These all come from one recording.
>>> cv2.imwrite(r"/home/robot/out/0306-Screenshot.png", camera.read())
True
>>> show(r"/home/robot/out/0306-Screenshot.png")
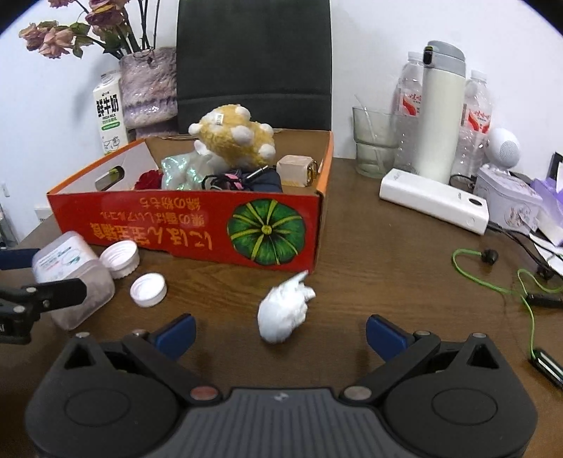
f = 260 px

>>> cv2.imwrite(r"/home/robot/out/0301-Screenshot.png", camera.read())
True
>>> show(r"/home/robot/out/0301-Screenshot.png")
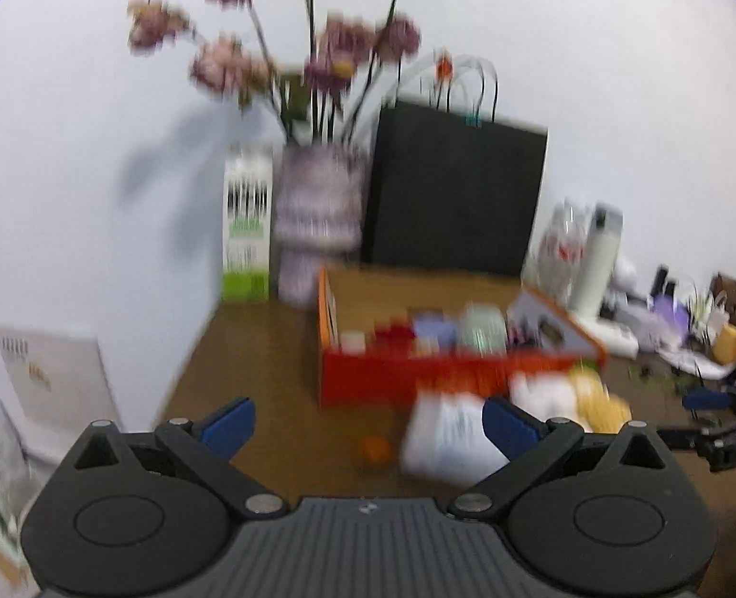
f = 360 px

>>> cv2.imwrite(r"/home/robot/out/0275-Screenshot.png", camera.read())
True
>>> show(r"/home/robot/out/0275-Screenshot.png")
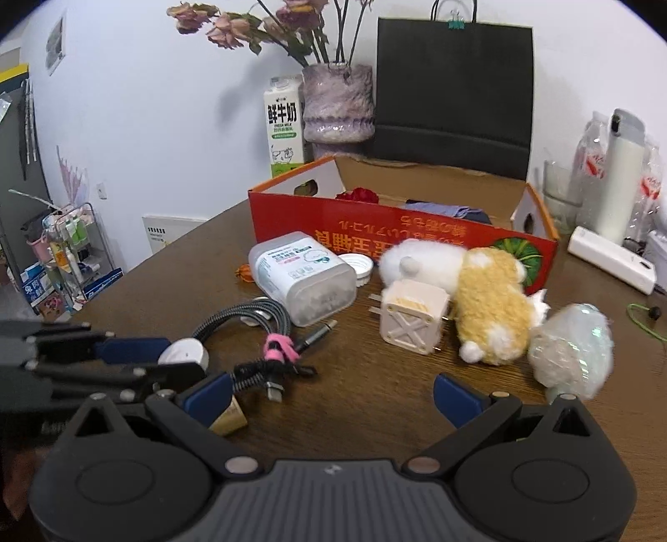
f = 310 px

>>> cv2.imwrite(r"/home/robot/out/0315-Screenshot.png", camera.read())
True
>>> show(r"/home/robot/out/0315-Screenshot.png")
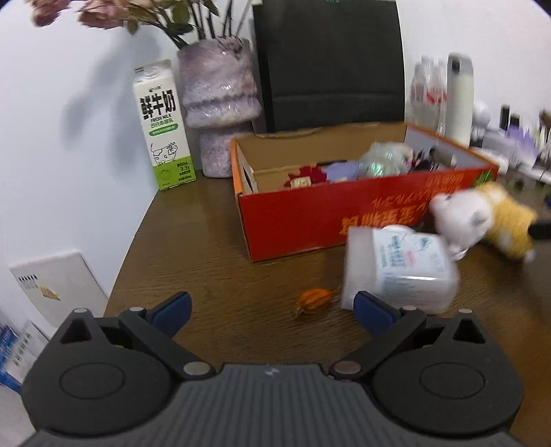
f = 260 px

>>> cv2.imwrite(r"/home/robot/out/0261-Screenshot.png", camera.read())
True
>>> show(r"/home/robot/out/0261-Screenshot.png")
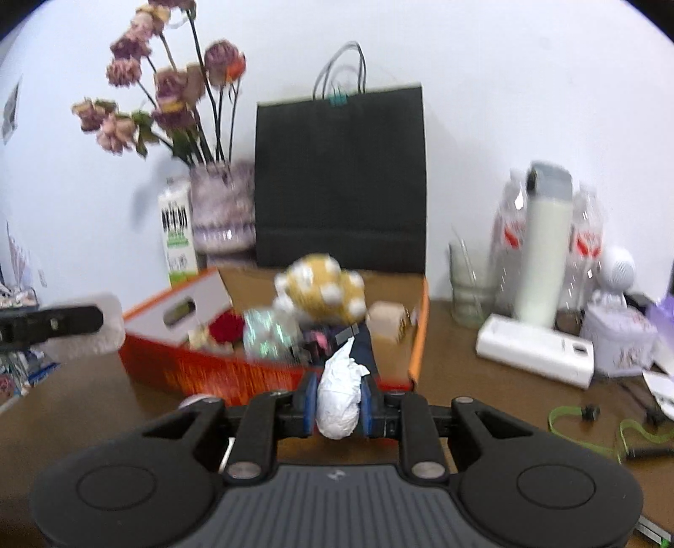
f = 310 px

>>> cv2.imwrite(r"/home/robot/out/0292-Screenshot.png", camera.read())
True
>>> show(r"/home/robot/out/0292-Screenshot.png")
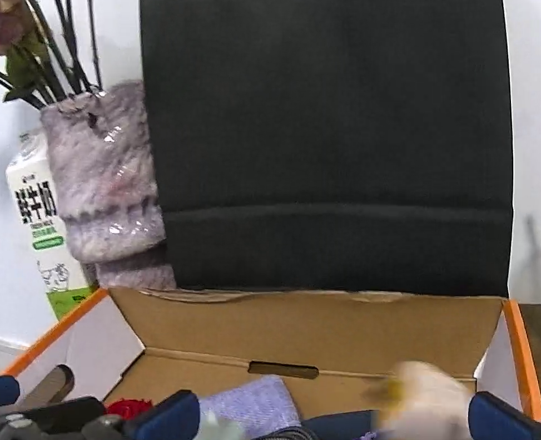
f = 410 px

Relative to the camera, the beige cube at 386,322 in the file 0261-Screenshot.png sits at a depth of 38.2cm.
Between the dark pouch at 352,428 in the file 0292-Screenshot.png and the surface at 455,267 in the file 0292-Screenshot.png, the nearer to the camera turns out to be the dark pouch at 352,428 in the file 0292-Screenshot.png.
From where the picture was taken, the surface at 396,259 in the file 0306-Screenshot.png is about 22.8cm away.
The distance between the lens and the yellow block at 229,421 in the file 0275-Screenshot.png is 17.0cm.
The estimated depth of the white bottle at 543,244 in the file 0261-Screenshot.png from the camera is 31.9cm.
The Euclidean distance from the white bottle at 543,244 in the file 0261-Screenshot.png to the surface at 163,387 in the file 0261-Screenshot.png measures 47.0cm.
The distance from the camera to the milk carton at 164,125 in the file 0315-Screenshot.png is 38.5cm.
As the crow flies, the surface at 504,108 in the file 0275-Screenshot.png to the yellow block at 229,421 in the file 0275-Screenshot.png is 50.5cm.
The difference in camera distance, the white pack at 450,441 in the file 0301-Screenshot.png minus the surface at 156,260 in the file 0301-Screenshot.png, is -35.0cm.
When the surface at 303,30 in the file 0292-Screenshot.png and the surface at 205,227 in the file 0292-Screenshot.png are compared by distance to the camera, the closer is the surface at 303,30 in the file 0292-Screenshot.png.
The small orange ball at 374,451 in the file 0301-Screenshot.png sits 26.7cm from the camera.
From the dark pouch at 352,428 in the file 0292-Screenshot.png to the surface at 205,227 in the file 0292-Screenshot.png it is 18.1cm.
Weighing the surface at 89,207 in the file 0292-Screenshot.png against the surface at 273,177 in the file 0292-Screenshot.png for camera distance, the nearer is the surface at 273,177 in the file 0292-Screenshot.png.
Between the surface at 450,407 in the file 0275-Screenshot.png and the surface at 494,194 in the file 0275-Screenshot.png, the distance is 41.4cm.
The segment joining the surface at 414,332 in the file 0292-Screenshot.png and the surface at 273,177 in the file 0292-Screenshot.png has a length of 14.1cm.
